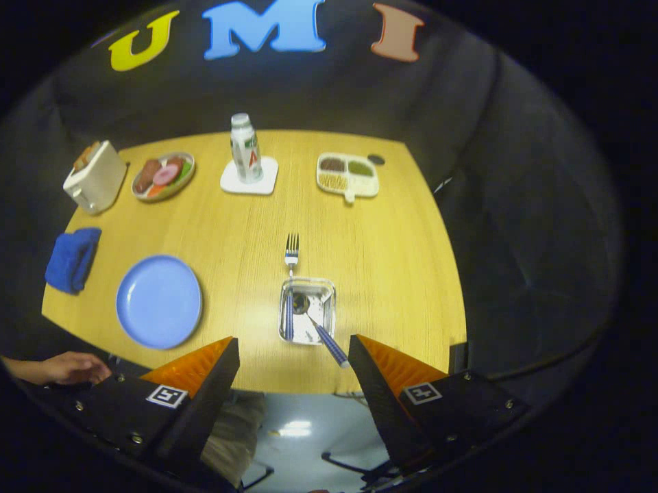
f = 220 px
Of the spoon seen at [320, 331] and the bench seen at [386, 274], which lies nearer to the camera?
spoon
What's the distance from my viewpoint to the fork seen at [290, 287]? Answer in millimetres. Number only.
330
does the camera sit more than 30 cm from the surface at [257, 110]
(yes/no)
yes
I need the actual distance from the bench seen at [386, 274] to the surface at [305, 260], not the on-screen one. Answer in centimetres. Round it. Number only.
16
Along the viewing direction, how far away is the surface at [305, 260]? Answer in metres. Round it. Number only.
0.41
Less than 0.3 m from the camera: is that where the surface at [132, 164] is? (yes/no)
no
